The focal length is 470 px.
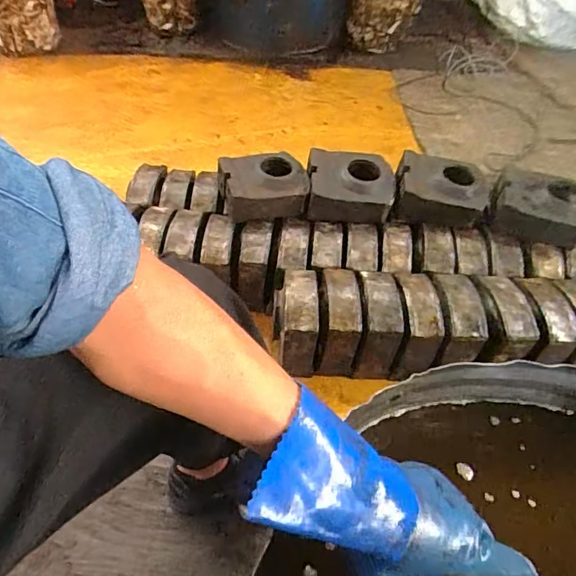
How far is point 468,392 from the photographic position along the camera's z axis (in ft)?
1.936

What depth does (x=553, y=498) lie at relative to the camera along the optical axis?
538 millimetres

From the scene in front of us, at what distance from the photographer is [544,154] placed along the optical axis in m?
1.689

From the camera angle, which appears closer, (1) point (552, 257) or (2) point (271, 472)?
(2) point (271, 472)

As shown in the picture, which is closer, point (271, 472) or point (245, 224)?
point (271, 472)

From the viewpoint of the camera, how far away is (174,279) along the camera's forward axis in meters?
0.343

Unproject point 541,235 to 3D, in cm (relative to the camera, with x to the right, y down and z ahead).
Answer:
(53.0, -10.9, 105.7)

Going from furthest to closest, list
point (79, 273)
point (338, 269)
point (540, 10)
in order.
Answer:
point (540, 10) > point (338, 269) > point (79, 273)

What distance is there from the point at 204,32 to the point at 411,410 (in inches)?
86.08

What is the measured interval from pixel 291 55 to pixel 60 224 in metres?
2.177

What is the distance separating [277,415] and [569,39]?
266.4cm

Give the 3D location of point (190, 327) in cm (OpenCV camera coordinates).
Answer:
(-6.8, 2.8, 32.2)

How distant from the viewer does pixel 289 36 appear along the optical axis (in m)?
2.164

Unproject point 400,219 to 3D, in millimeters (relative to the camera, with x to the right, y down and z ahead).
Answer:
(248, -153, 1094)

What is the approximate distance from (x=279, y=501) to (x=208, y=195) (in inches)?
35.78

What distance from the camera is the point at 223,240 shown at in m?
1.036

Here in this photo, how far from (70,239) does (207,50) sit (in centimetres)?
231.4

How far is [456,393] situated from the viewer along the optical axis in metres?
0.589

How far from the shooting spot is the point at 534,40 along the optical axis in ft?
7.414

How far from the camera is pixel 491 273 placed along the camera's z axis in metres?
1.024

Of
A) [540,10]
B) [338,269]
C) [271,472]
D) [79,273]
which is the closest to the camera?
[79,273]

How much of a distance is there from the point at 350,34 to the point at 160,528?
7.024 feet

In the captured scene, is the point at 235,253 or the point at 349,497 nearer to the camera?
the point at 349,497
